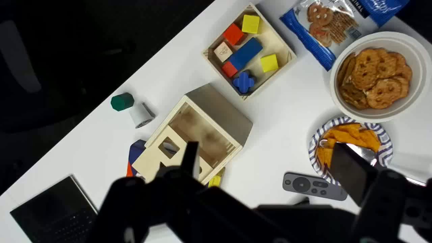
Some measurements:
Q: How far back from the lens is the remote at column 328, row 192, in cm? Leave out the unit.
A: 55.7
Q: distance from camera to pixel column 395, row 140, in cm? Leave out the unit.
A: 49.4
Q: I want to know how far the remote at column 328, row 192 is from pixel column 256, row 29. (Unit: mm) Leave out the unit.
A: 388
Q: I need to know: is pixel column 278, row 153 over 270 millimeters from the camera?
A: yes
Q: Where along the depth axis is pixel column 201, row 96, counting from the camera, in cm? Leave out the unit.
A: 49.0
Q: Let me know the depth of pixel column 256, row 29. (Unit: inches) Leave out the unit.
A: 18.6
